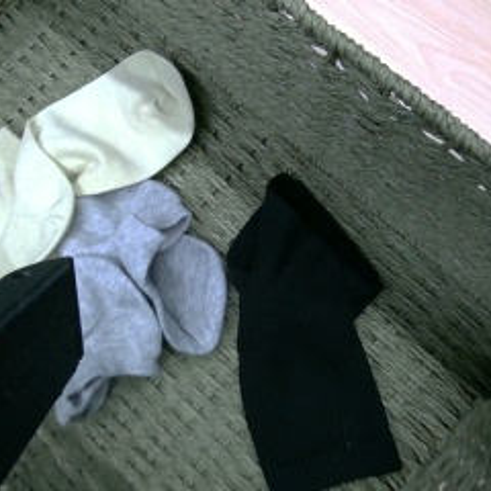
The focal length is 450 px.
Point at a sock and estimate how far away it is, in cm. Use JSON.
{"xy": [138, 297], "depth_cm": 22.5}
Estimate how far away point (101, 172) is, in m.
0.254
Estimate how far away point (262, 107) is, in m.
0.246
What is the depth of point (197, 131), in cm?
26.9
